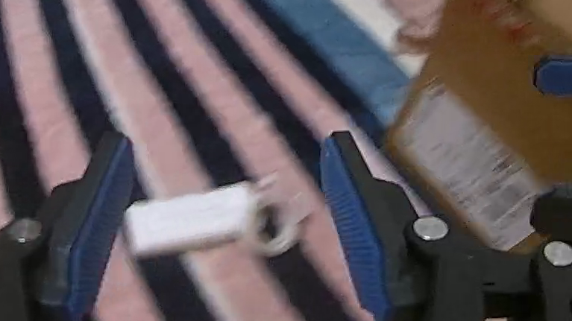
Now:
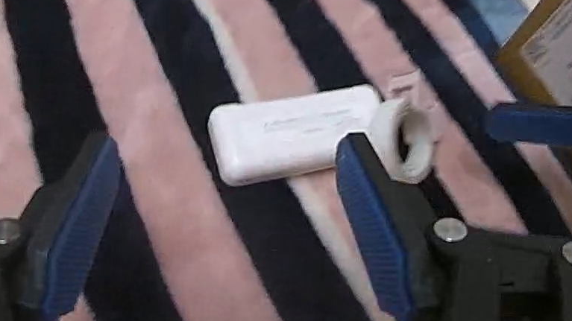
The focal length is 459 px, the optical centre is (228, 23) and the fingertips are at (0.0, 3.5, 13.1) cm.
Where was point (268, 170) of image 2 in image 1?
[166, 247]
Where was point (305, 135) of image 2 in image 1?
[191, 222]
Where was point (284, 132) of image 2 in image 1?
[176, 221]
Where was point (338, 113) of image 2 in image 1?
[218, 206]
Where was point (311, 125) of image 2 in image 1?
[198, 215]
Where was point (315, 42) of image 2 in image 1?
[212, 151]
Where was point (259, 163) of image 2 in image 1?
[160, 241]
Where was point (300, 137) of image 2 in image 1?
[187, 223]
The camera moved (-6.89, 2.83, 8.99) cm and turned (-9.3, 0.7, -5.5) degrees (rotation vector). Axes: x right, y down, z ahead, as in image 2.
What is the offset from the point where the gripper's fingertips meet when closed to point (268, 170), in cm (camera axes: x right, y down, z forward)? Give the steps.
Match in image 1: (166, 247)
Lens distortion: too large to triangulate
Depth ~ 18.4 cm
Right of the camera ~ 1.7 cm
Down from the camera ~ 6.2 cm
Offset = (right, down, depth) - fingertips = (1.7, 6.2, 18.4) - (0.0, 3.5, 13.1) = (1.7, 2.7, 5.3) cm
Between the fingers? no
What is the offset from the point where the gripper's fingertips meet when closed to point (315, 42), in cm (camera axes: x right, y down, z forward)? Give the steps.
Match in image 1: (212, 151)
Lens distortion: small
Corrected for the turn = (212, 151) rotated by (9.3, -0.7, 5.5) degrees = (199, 71)
Parallax in x = 199 - 315 = -116 px
Pixels from centre = 199 - 228 = -29 px
Depth = (focal length * move right - pixels from centre * move ahead) / parallax = (459 * (-6.89) - (-29) * 8.99) / (-116) = (-3162.51 - (-260.71)) / (-116) = -2901.8 / (-116) = 25.0 cm
Right of the camera = (x - centre x) * depth / focal length = (315 - 228) * 25.0 / 459 = 4.7 cm
Down from the camera = (y - centre y) * depth / focal length = (42 - 23) * 25.0 / 459 = 1.0 cm
Offset = (right, down, depth) - fingertips = (4.7, 1.0, 25.0) - (0.0, 3.5, 13.1) = (4.7, -2.5, 11.9) cm
Between the fingers? no
